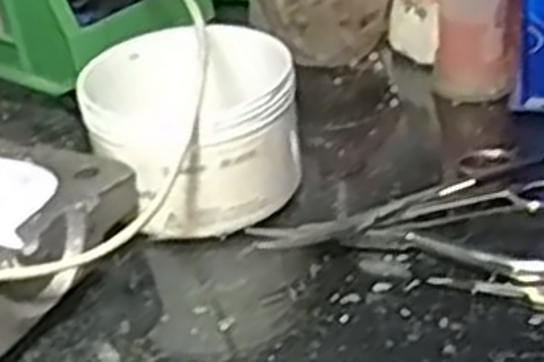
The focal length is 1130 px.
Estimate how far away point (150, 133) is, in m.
0.474
